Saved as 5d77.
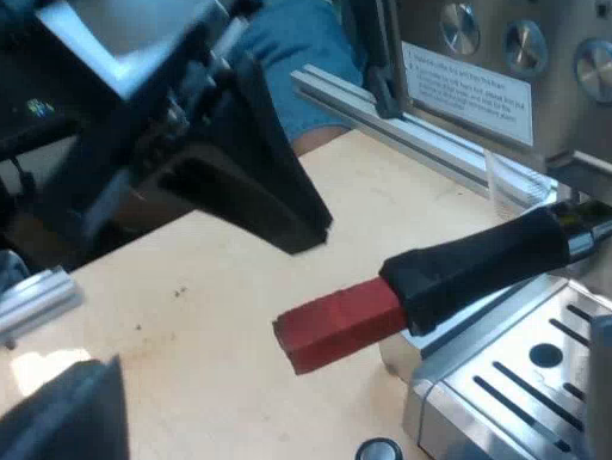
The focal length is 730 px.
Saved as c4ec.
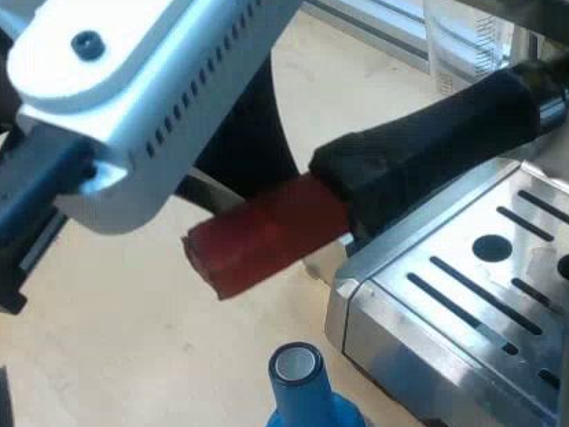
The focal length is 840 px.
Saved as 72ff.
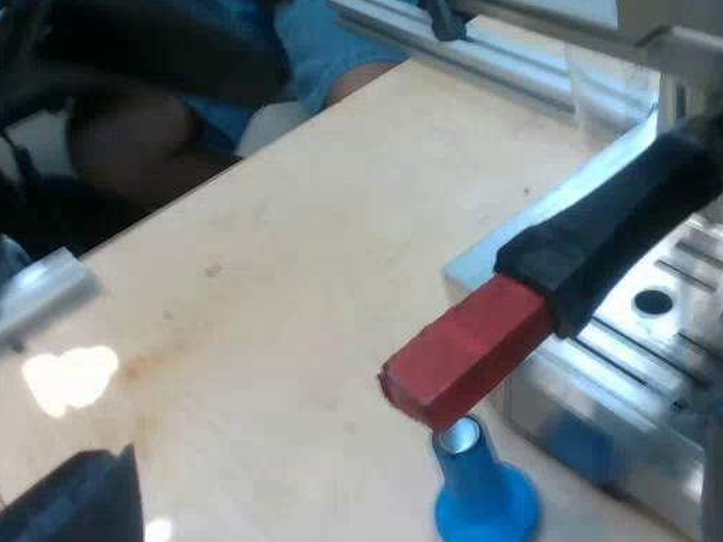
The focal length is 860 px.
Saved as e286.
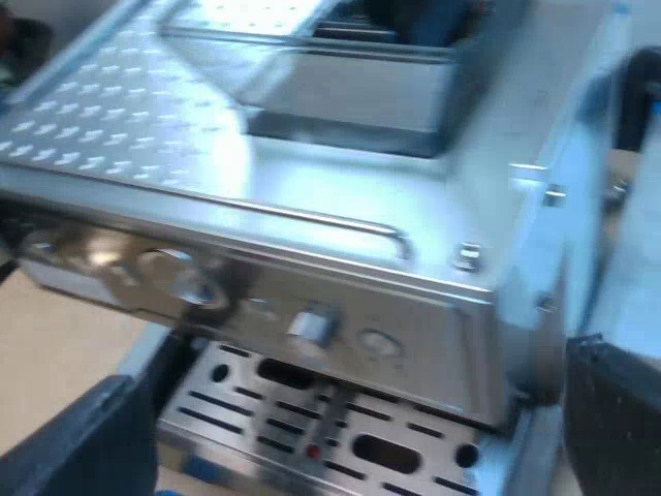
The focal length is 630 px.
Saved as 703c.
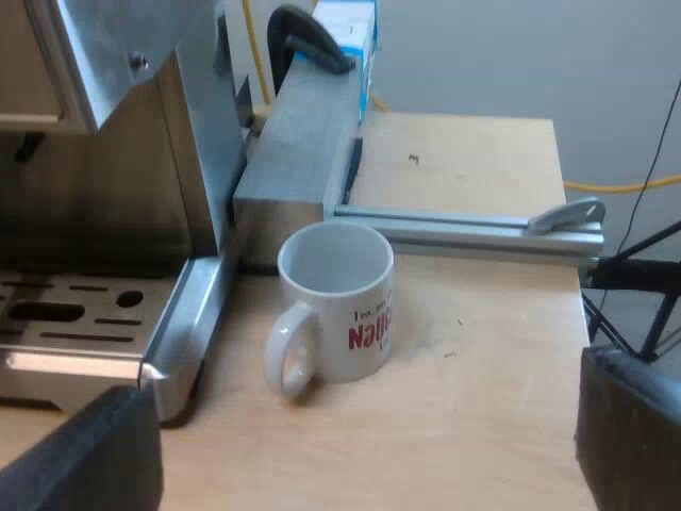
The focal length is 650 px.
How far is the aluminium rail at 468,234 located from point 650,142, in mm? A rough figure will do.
1076 mm
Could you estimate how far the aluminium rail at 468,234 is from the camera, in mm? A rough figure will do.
577 mm
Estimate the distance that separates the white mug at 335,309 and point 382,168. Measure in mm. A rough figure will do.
321 mm
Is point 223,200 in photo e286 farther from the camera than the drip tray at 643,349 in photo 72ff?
No
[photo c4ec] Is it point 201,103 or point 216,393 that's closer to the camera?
Point 201,103
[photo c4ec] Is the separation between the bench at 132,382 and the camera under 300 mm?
No
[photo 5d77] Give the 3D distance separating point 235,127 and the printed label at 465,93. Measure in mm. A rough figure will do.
90 mm
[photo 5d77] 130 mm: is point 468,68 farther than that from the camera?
Yes
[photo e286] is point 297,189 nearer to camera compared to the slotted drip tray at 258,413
Yes
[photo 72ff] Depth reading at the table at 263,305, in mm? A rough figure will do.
570 mm
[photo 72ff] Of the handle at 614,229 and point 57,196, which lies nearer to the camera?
The handle at 614,229
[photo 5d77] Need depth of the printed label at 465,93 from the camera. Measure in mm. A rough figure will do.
279 mm
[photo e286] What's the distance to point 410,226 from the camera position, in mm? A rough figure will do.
236 mm
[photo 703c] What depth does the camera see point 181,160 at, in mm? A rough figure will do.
469 mm
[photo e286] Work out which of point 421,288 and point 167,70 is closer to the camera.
Point 421,288
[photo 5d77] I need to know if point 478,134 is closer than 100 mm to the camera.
No
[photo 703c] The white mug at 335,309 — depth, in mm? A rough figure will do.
432 mm
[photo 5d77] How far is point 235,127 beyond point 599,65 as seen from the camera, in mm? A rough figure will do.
44 mm
